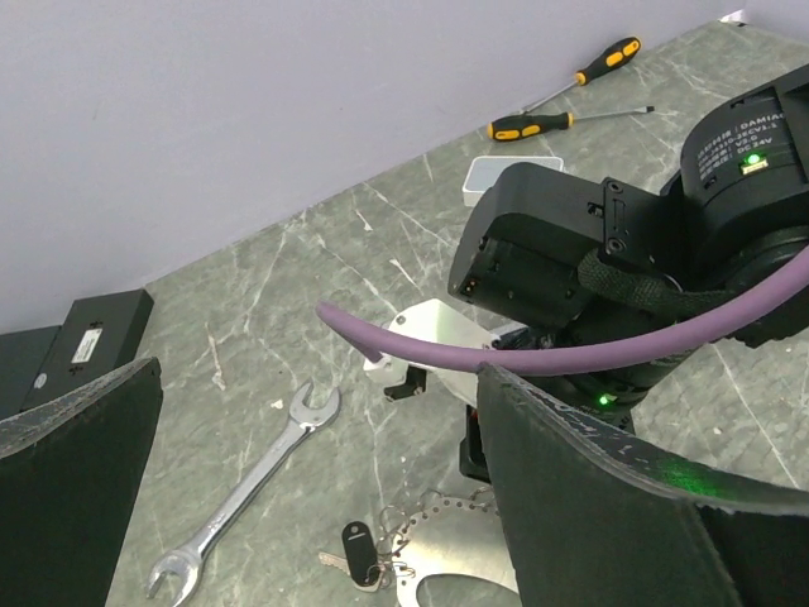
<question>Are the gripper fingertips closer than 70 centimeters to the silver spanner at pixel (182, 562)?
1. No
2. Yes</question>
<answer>2</answer>
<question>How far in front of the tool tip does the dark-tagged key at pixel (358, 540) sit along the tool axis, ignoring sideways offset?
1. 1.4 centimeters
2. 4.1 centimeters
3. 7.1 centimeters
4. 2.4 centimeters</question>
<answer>2</answer>
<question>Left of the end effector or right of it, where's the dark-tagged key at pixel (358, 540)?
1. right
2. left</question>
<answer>1</answer>
